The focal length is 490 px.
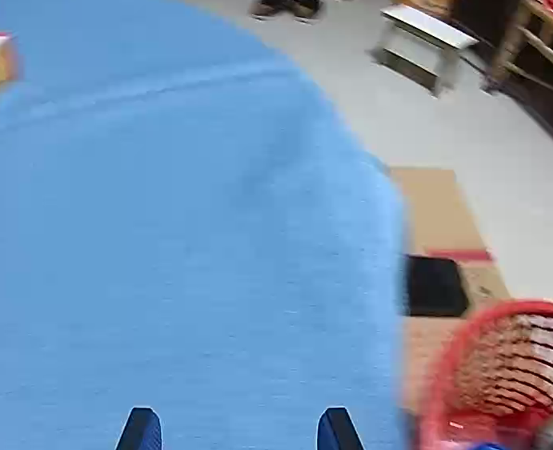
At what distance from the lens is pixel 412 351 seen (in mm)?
452

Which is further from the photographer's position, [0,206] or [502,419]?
[502,419]

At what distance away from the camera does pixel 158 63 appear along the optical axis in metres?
0.408

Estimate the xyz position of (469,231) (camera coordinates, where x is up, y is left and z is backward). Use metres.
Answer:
(-0.003, -0.238, -0.576)

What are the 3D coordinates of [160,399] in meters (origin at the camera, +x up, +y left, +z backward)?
(-0.077, 0.052, -0.206)

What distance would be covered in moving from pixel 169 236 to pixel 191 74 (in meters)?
0.183

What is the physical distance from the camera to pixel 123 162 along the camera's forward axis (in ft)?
1.022

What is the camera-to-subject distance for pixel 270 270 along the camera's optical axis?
26.2 centimetres

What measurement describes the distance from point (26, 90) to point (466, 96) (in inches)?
66.49

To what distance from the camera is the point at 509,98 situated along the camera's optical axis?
1.789 metres

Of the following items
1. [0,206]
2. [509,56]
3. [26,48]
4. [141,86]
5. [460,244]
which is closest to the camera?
[0,206]

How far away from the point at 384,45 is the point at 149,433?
1832 mm

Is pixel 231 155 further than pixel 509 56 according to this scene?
No

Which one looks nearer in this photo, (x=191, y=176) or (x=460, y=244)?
(x=191, y=176)

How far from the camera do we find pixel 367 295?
0.257 meters

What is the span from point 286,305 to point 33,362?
130mm

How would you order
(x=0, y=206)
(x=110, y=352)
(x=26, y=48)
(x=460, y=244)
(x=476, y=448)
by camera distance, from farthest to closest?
1. (x=460, y=244)
2. (x=26, y=48)
3. (x=476, y=448)
4. (x=0, y=206)
5. (x=110, y=352)

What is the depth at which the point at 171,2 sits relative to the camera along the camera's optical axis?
516 mm

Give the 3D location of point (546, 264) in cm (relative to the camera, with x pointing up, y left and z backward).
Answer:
(-8.2, -73.2, -118.3)

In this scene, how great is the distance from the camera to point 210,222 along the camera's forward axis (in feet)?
0.926

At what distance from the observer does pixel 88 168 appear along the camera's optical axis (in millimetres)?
304

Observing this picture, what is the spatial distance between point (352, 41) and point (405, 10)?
11.40 inches

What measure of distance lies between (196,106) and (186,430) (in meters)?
0.245
